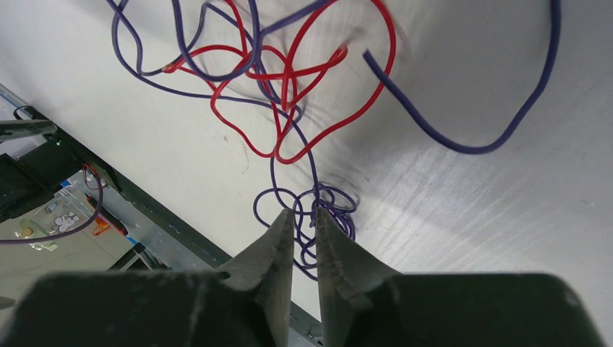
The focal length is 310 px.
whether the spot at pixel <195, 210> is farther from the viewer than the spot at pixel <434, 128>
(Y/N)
Y.
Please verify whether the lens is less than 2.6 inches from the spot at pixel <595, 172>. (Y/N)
N.
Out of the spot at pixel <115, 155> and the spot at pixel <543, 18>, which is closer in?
The spot at pixel <543, 18> is nearer.
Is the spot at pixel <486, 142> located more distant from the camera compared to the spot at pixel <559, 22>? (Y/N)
Y.
